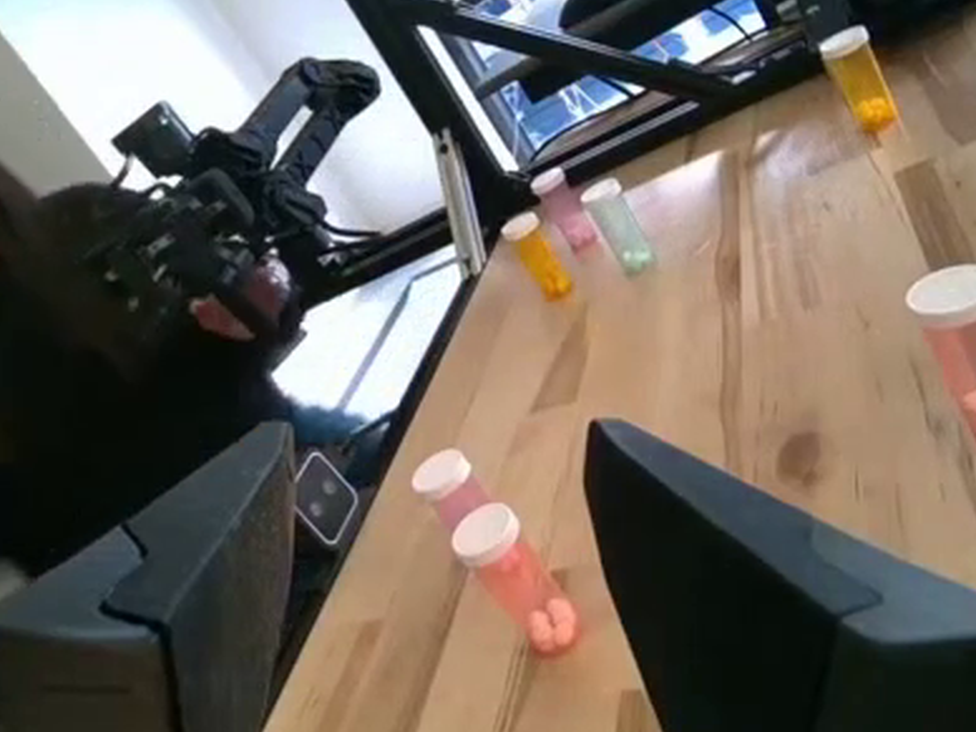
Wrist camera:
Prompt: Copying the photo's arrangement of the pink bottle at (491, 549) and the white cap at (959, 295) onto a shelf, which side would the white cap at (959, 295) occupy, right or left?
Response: right

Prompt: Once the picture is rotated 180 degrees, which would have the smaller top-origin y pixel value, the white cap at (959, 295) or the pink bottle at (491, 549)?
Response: the pink bottle

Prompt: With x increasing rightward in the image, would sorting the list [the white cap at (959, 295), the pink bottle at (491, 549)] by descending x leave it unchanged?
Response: yes

